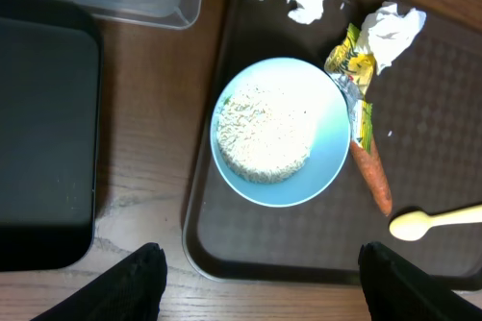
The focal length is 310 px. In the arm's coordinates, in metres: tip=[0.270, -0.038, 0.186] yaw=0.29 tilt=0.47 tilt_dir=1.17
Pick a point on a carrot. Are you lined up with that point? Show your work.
Carrot: pixel (380, 189)
Spot straight below the gripper: (190, 166)
Error right in the picture ≈ 0.188 m
Error up in the picture ≈ -0.028 m
Picture right, in the arm's axes = (cos(yaw), sin(yaw)) = (cos(0.29), sin(0.29)) = (0.958, 0.286)
Picture up, in the arm's axes = (-sin(yaw), cos(yaw)) = (-0.286, 0.958)
Move = error right * picture right + error up * picture up = 0.188 * (0.958, 0.286) + (-0.028) * (-0.286, 0.958) = (0.188, 0.027) m
Goal = tip + move = (0.270, -0.038) + (0.188, 0.027) = (0.458, -0.011) m
Distance to move = sqrt(0.188^2 + 0.027^2) = 0.190 m
Lined up (within 0.02 m)? 0.190 >= 0.02, so no
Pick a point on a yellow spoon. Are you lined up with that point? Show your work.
Yellow spoon: pixel (410, 225)
Spot straight below the gripper: (190, 166)
Error right in the picture ≈ 0.239 m
Error up in the picture ≈ -0.074 m
Picture right, in the arm's axes = (cos(yaw), sin(yaw)) = (cos(0.29), sin(0.29)) = (0.958, 0.286)
Picture up, in the arm's axes = (-sin(yaw), cos(yaw)) = (-0.286, 0.958)
Move = error right * picture right + error up * picture up = 0.239 * (0.958, 0.286) + (-0.074) * (-0.286, 0.958) = (0.250, -0.003) m
Goal = tip + move = (0.270, -0.038) + (0.250, -0.003) = (0.520, -0.041) m
Distance to move = sqrt(0.250^2 + (-0.003)^2) = 0.250 m
Lined up (within 0.02 m)? 0.250 >= 0.02, so no
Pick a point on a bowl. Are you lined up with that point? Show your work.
Bowl: pixel (289, 71)
Spot straight below the gripper: (190, 166)
Error right in the picture ≈ 0.077 m
Error up in the picture ≈ 0.082 m
Picture right, in the arm's axes = (cos(yaw), sin(yaw)) = (cos(0.29), sin(0.29)) = (0.958, 0.286)
Picture up, in the arm's axes = (-sin(yaw), cos(yaw)) = (-0.286, 0.958)
Move = error right * picture right + error up * picture up = 0.077 * (0.958, 0.286) + 0.082 * (-0.286, 0.958) = (0.050, 0.101) m
Goal = tip + move = (0.270, -0.038) + (0.050, 0.101) = (0.320, 0.063) m
Distance to move = sqrt(0.050^2 + 0.101^2) = 0.113 m
Lined up (within 0.02 m)? 0.113 >= 0.02, so no
